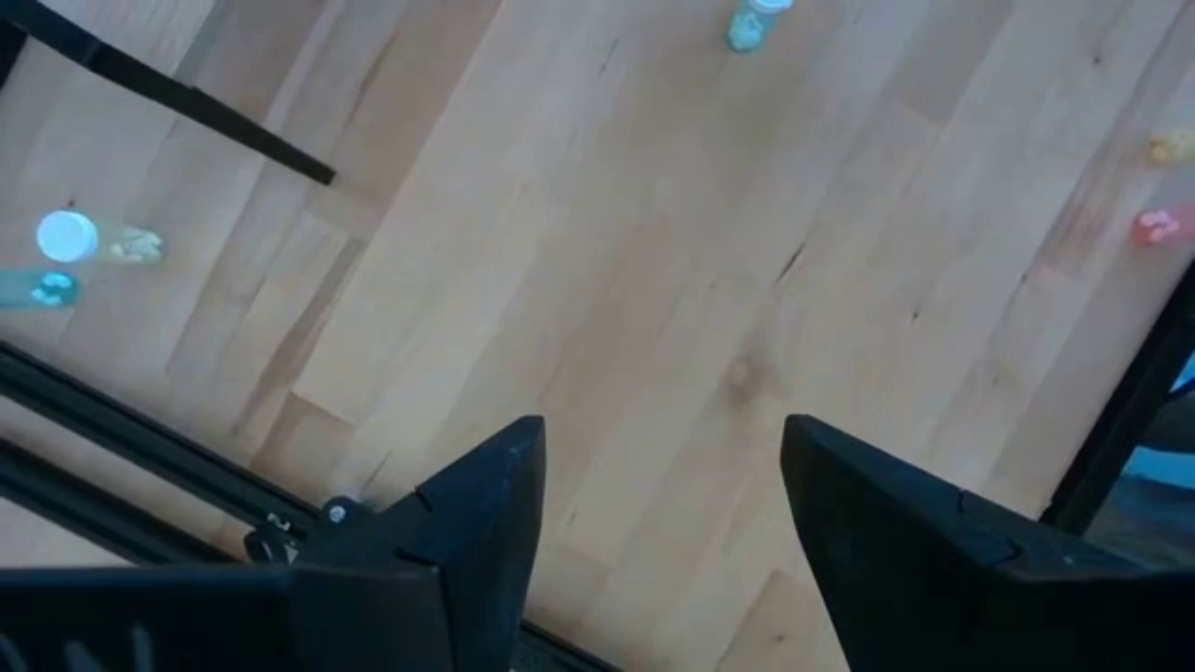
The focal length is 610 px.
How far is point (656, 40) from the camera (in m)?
0.378
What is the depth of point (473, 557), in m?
0.074
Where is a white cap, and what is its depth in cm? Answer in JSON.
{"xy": [68, 234], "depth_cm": 31.2}
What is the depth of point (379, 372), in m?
0.386
